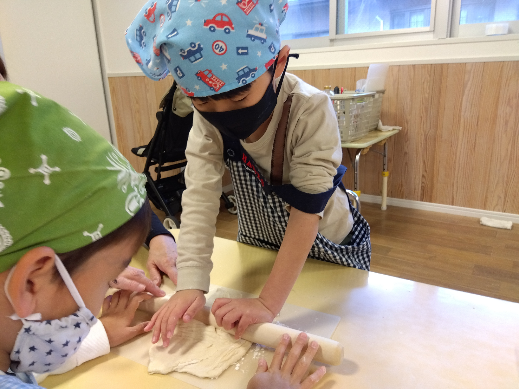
Which is more close to camera, the wooden rolling pin at [263, 333] or the white plastic basket at [353, 114]? -> the wooden rolling pin
Which is more close to camera, the flattened dough at [197, 351] or the white face mask with star print at [49, 334]? -> the white face mask with star print
Hey, how wide's the wooden rolling pin at [263, 333]? -> 29 millimeters
Whats the length of the wooden rolling pin at [263, 333] -> 294 millimeters
